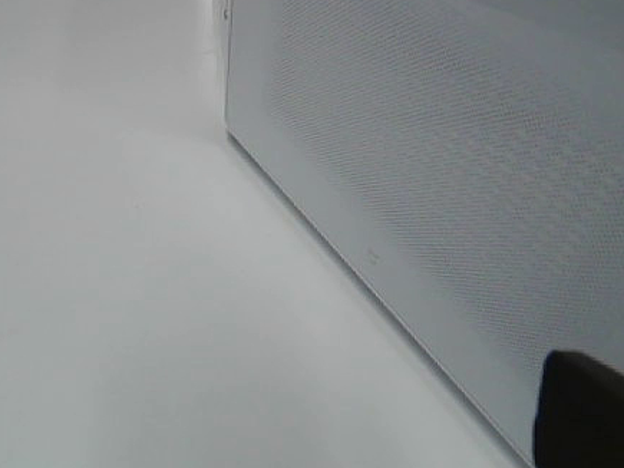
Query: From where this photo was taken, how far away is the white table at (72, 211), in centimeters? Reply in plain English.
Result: 47.0 centimetres.
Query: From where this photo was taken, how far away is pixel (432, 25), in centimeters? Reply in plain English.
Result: 32.3 centimetres.
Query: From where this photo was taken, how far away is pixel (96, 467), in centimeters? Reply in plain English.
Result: 36.0 centimetres.
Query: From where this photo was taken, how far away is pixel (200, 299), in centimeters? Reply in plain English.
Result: 43.6 centimetres.
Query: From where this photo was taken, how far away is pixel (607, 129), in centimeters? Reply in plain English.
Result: 27.2 centimetres.
